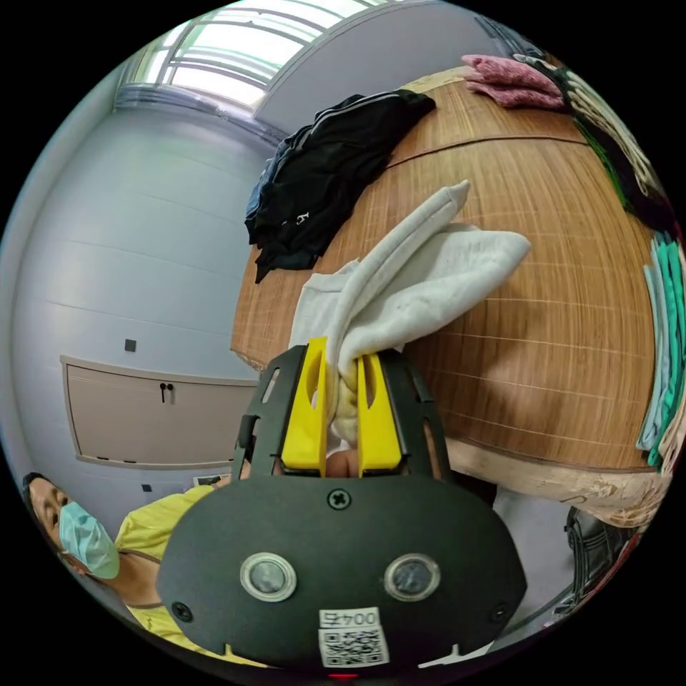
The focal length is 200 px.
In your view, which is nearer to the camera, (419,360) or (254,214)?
(419,360)

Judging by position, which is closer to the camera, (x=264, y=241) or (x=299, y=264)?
(x=299, y=264)

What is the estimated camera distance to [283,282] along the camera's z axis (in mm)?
906

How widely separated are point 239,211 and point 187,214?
579 millimetres

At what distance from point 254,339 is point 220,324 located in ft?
3.567

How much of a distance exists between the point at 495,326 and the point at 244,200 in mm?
2556

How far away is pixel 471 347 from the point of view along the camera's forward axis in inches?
12.66

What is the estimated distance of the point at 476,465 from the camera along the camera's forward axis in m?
0.277

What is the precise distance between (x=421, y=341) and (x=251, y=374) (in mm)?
2126

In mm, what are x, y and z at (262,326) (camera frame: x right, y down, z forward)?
(-437, -112, 1003)

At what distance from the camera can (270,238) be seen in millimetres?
935

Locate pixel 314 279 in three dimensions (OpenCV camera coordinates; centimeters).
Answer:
(-10.0, -22.7, 64.2)

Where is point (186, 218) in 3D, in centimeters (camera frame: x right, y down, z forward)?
(-156.3, -127.0, 133.4)

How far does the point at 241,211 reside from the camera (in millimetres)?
1719

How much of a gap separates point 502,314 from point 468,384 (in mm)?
139

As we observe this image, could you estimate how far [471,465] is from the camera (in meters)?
0.285

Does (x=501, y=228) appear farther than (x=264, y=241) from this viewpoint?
No

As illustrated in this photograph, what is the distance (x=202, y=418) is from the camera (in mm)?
1733

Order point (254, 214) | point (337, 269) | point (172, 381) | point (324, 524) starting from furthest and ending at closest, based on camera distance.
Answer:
1. point (172, 381)
2. point (254, 214)
3. point (337, 269)
4. point (324, 524)

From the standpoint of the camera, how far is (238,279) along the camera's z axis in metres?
1.859

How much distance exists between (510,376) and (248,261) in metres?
1.633

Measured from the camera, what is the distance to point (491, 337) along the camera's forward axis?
29.5cm

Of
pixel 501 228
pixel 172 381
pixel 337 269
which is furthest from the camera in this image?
pixel 172 381
